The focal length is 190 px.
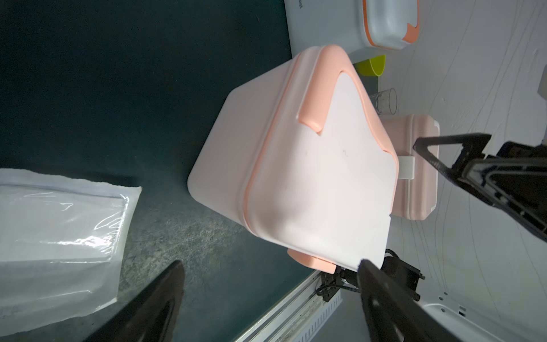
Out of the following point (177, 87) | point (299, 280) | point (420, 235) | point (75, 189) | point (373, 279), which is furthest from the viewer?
point (420, 235)

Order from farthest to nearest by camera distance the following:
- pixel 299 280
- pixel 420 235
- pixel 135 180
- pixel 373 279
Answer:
pixel 420 235 → pixel 299 280 → pixel 135 180 → pixel 373 279

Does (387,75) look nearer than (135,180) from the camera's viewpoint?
No

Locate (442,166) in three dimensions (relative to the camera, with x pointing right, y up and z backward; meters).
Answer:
(0.211, -0.001, -0.235)

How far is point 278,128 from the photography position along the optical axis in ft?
0.466

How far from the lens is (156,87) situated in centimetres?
19.6

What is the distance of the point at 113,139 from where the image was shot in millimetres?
175

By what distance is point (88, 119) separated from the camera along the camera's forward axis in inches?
6.42

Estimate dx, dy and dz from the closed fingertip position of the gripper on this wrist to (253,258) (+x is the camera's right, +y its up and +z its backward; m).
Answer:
(-0.027, -0.081, -0.195)

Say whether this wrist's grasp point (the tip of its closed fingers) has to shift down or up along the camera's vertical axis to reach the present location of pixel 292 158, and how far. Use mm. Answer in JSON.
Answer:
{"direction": "up", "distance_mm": 56}

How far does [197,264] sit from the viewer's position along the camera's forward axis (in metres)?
0.232

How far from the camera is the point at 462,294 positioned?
0.551 meters

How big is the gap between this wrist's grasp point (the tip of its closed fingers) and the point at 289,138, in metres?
0.079

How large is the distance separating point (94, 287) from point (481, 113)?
2.601ft

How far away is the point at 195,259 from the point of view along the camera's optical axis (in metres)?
0.230

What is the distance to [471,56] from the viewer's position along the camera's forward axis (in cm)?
48.7

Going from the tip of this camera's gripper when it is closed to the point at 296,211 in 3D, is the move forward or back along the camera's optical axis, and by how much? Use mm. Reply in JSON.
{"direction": "forward", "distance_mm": 27}

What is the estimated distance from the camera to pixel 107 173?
17.4 centimetres

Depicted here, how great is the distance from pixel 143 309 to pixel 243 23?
0.983 feet

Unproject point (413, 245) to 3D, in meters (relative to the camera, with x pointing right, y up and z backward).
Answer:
(0.470, -0.245, -0.632)

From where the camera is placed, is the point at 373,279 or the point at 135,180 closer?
the point at 373,279

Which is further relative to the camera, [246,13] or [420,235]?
[420,235]

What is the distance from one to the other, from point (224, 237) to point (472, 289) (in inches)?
28.50

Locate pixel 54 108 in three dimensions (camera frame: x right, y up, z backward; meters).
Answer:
(-0.170, 0.042, -0.150)

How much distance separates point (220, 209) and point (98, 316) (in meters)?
0.146

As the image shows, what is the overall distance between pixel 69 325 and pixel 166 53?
0.247 meters

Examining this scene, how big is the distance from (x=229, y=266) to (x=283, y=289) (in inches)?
5.29
